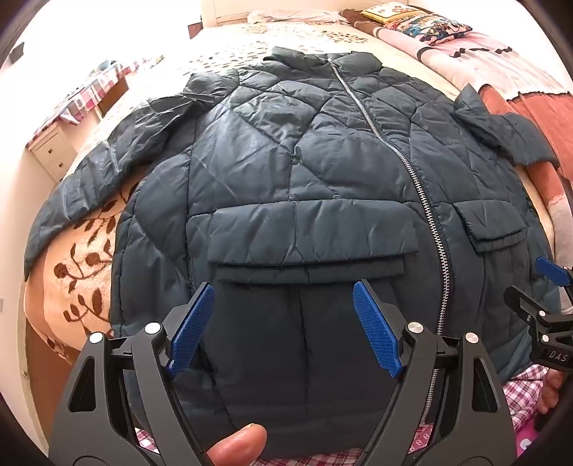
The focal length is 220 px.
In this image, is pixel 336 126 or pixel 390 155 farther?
pixel 336 126

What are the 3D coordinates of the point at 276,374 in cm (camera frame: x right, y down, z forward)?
(-0.5, 9.3, 11.9)

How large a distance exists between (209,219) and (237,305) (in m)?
0.06

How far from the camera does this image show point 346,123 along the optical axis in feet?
0.73

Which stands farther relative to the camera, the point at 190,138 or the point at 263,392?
the point at 190,138

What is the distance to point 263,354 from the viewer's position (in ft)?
0.40

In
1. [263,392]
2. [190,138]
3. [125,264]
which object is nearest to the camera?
[263,392]

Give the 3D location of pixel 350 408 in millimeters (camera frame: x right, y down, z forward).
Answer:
(47, 126, 111)

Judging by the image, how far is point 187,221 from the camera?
0.515 feet

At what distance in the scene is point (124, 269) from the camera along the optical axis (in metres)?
0.14

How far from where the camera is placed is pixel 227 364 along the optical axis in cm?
12.0

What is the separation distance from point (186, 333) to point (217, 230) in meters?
0.08

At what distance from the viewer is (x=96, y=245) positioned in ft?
0.60

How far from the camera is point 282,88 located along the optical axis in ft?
0.87

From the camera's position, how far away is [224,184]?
0.16m

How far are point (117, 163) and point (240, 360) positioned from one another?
26.9cm

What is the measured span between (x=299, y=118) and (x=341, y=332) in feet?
0.69

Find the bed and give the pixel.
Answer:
(89, 258)
